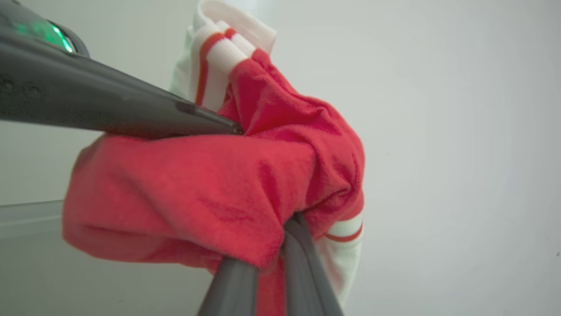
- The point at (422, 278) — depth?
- 20.0 in or so.
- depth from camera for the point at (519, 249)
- I'd say 16.2 in.
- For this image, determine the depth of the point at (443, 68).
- Roughly 20.0 in.
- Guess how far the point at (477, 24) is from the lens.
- Estimated at 18.6 in.
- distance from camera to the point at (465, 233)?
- Approximately 18.3 in.
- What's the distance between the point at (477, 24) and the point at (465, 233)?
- My estimate is 17.2 in.
